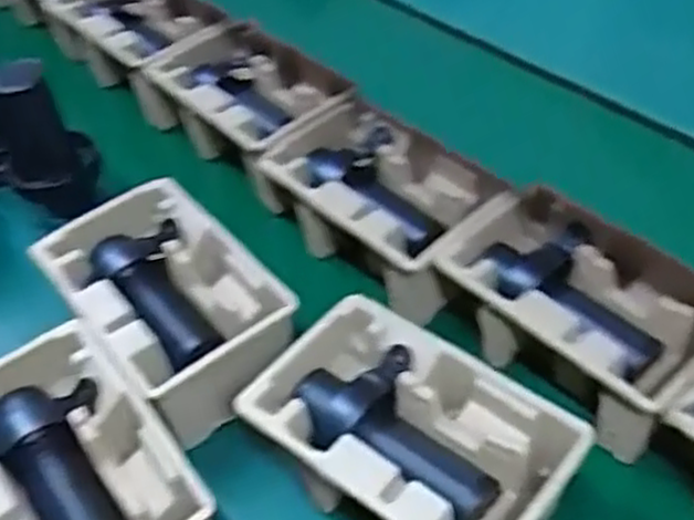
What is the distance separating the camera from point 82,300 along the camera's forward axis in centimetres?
69.3

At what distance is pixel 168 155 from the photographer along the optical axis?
1012mm

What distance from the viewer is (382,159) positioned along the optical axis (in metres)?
0.83

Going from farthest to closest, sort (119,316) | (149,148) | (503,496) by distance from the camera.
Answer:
(149,148) > (119,316) > (503,496)

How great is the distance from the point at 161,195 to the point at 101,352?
18.0 cm

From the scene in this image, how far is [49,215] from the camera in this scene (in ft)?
2.92

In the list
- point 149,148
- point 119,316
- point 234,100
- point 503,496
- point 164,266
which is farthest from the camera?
point 149,148

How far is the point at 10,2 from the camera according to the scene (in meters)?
1.24

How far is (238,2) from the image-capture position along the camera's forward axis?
1365mm

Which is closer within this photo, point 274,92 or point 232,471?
point 232,471

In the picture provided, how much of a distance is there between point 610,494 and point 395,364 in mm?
215

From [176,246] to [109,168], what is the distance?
319mm

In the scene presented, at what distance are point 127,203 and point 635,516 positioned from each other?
525mm

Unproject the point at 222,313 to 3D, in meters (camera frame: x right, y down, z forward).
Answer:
(-0.106, 0.046, 0.705)

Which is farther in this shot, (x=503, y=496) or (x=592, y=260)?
(x=592, y=260)

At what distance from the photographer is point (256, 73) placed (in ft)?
3.12

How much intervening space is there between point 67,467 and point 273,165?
1.133 ft

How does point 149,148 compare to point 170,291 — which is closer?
point 170,291

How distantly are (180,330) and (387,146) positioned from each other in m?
0.27

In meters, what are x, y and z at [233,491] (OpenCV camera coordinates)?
(-0.095, 0.194, 0.693)

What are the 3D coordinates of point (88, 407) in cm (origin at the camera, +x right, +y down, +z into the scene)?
(-20.1, 11.5, 64.9)

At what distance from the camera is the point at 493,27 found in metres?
1.37

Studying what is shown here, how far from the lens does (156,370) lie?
64.8 centimetres
